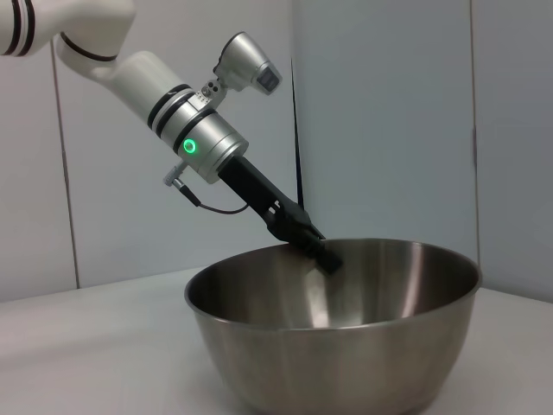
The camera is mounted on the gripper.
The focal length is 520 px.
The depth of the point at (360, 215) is 89.2 centimeters.
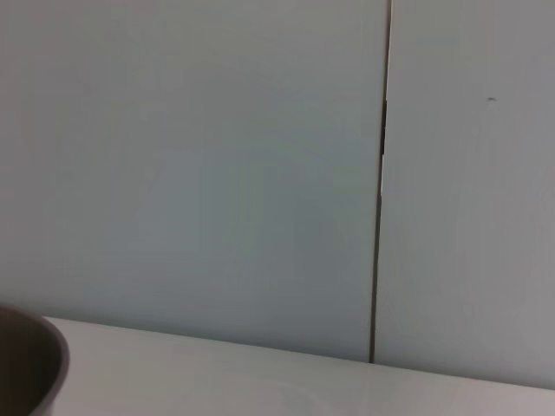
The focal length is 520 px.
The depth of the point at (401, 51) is 40.6 centimeters.
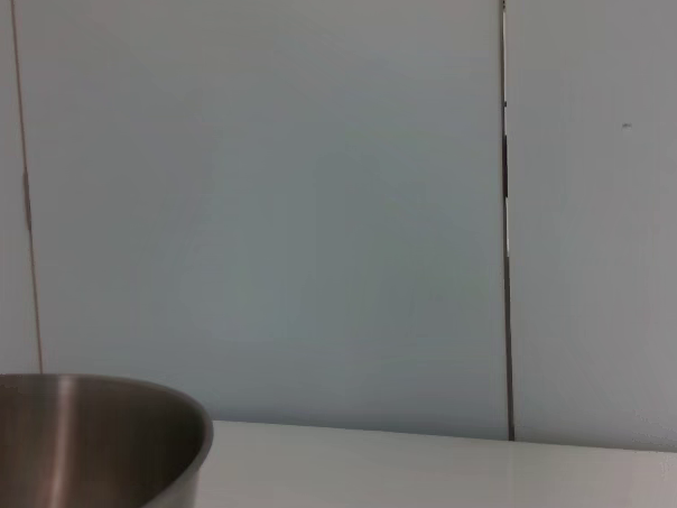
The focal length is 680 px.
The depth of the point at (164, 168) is 55.6 centimeters.
